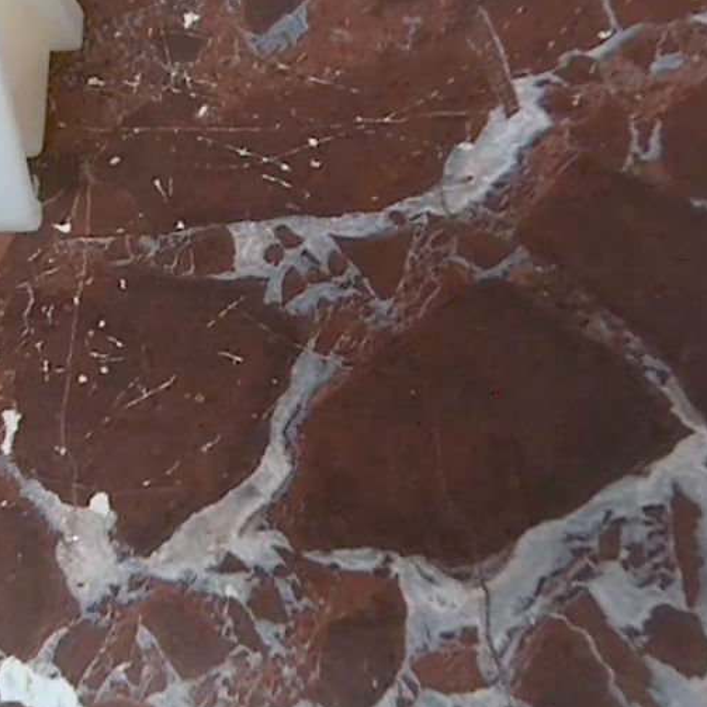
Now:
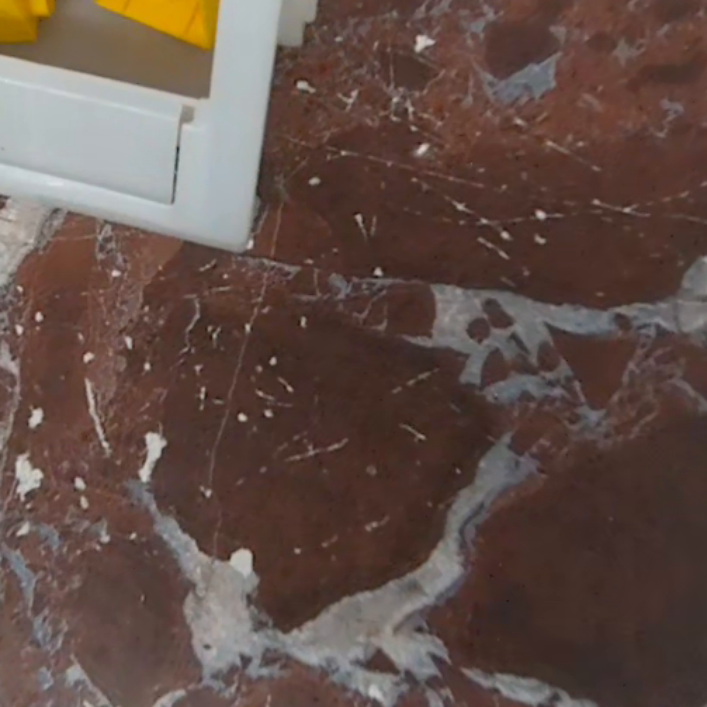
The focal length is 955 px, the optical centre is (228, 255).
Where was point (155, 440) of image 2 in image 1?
[11, 416]
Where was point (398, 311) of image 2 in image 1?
[202, 254]
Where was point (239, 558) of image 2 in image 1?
[97, 501]
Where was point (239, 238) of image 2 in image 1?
[33, 218]
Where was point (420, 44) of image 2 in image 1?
[188, 21]
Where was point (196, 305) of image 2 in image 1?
[29, 291]
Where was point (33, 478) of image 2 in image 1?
out of view
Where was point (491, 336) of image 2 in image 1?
[285, 257]
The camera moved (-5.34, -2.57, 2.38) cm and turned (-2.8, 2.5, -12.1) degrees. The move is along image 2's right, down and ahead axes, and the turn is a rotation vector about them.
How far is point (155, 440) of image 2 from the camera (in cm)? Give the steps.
Match in image 1: (11, 416)
Lens distortion: small, but non-square pixels can throw off triangulation
Depth by eye ≈ 21.2 cm
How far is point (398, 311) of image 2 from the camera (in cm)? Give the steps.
Match in image 1: (202, 254)
Lens distortion: small
Corrected for the turn = (202, 254) rotated by (2.8, -2.5, 12.1) degrees = (166, 198)
Parallax in x = 166 - 398 = -232 px
Pixels from centre = 166 - 228 = -62 px
Depth = (focal length * move right - pixels from centre * move ahead) / parallax = (955 * (-5.34) - (-62) * 2.38) / (-232) = (-5099.7 - (-147.56)) / (-232) = -4952.14 / (-232) = 21.3 cm
